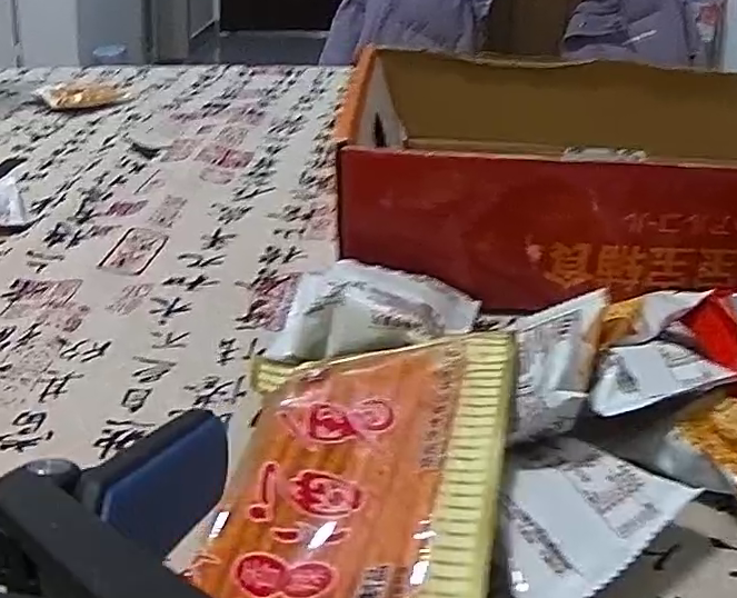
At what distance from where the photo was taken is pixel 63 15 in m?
2.639

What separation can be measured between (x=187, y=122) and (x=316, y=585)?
0.484 meters

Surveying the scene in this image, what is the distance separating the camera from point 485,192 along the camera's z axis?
1.073 ft

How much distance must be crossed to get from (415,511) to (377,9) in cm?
117.5

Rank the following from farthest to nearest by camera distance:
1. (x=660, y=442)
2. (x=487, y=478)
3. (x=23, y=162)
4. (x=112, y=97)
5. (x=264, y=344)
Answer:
(x=112, y=97) → (x=23, y=162) → (x=264, y=344) → (x=660, y=442) → (x=487, y=478)

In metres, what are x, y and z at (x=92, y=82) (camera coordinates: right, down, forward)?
(-0.259, -0.192, 0.722)

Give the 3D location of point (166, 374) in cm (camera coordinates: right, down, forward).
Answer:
(-7.8, 2.9, 31.3)

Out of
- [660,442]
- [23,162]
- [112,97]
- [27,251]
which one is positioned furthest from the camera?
[112,97]

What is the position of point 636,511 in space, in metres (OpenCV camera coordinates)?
(0.072, 0.060, 0.216)

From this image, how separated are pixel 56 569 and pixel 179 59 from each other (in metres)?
4.192

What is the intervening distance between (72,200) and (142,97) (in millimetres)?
242

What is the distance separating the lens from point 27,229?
0.429 meters

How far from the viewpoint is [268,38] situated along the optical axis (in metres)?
4.558

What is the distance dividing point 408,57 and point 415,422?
0.345 m

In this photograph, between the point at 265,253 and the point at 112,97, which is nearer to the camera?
the point at 265,253

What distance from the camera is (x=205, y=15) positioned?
450.2cm

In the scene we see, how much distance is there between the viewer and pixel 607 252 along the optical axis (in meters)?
0.337

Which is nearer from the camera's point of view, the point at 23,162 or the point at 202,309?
the point at 202,309

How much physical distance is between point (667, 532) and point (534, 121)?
1.178 feet

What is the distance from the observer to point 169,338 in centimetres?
33.6

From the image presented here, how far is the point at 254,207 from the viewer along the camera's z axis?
459 millimetres

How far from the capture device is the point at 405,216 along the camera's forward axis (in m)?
0.335

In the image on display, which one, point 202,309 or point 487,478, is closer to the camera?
point 487,478
